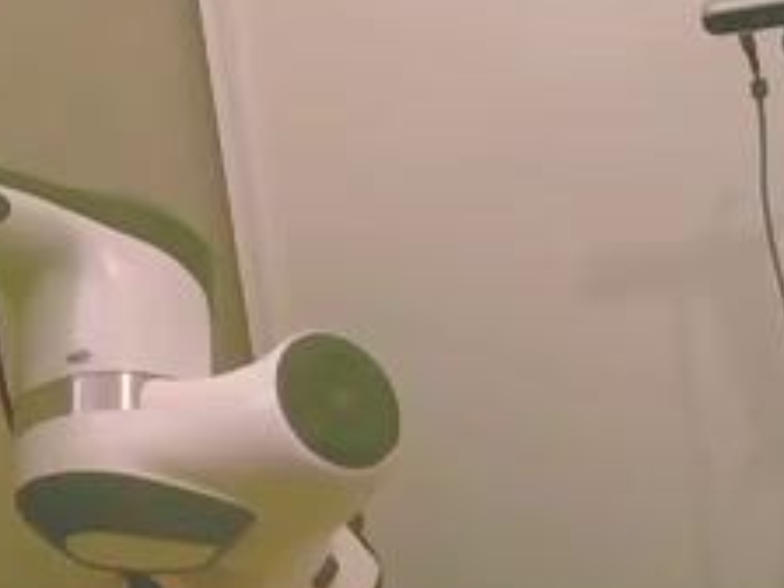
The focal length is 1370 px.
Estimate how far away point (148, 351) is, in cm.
63.2
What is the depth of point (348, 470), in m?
0.619
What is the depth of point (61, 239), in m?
0.639
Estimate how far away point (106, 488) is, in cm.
60.5
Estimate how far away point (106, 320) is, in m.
0.633
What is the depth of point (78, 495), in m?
0.606
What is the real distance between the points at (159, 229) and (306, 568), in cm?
20.4
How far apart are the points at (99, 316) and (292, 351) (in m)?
0.091
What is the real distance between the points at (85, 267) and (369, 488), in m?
0.169
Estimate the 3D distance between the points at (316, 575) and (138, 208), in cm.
22.3
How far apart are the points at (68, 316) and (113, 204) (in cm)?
6.1
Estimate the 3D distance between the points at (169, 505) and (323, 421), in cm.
7.9
